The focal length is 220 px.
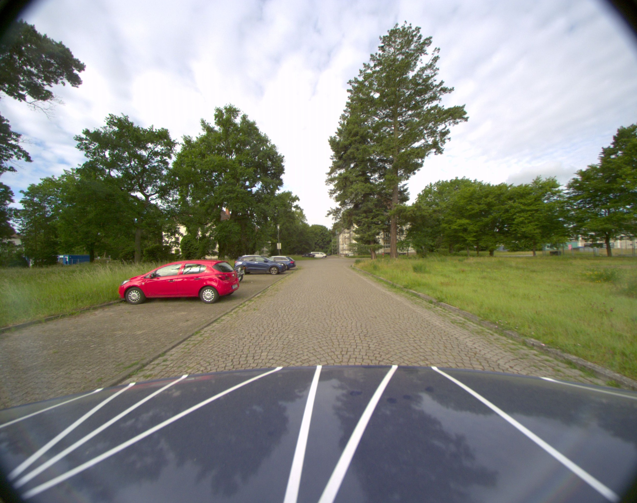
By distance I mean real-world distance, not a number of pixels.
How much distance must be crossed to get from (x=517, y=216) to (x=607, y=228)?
380 inches

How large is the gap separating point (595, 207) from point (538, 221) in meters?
5.54

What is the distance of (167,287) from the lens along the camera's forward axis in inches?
294

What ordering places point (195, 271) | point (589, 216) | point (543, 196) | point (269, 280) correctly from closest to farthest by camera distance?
point (195, 271)
point (269, 280)
point (589, 216)
point (543, 196)

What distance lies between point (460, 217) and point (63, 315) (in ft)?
137

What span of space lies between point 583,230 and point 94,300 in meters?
37.7

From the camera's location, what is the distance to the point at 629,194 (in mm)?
19332

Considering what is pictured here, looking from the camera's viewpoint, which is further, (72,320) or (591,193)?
(591,193)

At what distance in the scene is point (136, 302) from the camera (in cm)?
749

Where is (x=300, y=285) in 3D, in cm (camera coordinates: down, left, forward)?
(164, 103, 1173)

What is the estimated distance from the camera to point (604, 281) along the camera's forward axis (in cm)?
890

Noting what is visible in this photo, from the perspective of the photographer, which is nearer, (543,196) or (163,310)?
(163,310)

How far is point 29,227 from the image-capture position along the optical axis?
33695mm

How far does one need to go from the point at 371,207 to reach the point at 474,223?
16.6 meters

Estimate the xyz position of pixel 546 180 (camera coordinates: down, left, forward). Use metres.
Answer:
(-9.08, -28.10, 27.76)

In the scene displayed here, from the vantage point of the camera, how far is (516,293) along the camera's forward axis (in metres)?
7.24

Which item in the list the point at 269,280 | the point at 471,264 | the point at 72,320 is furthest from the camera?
the point at 471,264

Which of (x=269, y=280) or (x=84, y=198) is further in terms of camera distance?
(x=84, y=198)

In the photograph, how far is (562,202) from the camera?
22638mm

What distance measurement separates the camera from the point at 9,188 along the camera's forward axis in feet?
116

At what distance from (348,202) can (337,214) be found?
440 centimetres

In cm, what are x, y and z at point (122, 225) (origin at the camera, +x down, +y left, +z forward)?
(-318, 2186, 2474)

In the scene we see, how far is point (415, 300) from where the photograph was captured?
7939 mm
